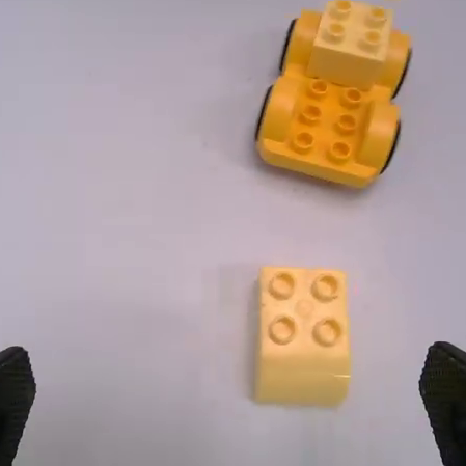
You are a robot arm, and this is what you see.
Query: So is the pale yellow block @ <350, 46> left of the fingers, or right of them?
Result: Going by the photo, right.
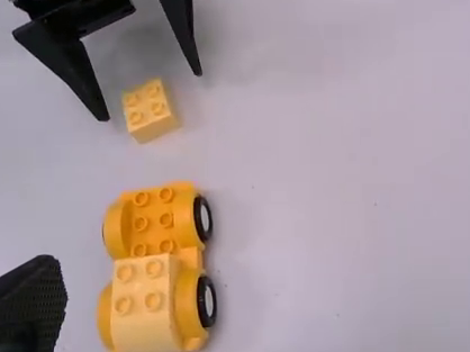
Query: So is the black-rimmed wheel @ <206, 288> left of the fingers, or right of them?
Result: Going by the photo, left.
